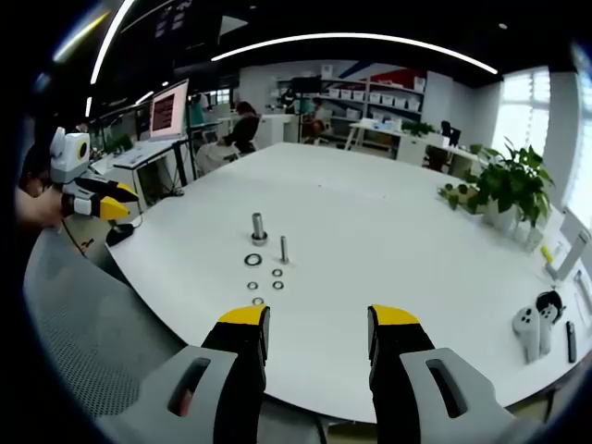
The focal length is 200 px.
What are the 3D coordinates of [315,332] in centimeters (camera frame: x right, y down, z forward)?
(0.5, 16.2, 24.9)

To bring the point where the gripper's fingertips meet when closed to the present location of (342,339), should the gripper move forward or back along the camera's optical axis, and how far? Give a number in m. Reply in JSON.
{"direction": "forward", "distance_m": 0.113}

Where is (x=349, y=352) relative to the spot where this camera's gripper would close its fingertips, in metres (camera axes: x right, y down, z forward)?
(0.040, 0.128, 0.095)

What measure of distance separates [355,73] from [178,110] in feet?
18.017

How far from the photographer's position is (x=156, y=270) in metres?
0.305

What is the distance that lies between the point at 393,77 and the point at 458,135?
2735 millimetres

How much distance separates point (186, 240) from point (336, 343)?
0.391m

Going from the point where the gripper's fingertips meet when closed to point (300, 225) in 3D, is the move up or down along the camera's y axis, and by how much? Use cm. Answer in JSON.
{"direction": "up", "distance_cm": 4.4}

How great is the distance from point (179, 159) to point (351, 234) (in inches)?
35.06

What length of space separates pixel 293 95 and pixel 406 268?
4.659m

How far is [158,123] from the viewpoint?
0.612 metres

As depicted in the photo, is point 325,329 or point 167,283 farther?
point 167,283

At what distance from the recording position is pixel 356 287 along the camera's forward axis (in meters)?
0.322

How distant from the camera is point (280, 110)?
452.9cm

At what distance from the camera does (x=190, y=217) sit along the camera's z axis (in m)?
0.470

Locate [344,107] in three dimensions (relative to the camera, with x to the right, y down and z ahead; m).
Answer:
(0.910, -3.182, 4.810)

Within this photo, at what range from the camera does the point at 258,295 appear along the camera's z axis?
0.298 meters

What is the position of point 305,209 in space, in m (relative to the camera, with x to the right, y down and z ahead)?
(-0.018, -0.030, 0.532)

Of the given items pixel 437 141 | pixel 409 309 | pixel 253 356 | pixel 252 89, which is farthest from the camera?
pixel 252 89

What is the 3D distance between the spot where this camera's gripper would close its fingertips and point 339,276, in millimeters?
223

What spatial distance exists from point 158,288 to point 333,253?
36.4cm

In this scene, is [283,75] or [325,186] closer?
[325,186]

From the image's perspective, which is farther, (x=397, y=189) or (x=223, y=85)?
(x=223, y=85)

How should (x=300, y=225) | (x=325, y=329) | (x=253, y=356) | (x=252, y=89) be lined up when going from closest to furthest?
(x=253, y=356), (x=325, y=329), (x=300, y=225), (x=252, y=89)

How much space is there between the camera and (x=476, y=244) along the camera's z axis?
0.427m

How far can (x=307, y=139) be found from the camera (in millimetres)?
4340

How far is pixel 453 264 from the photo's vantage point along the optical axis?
14.39 inches
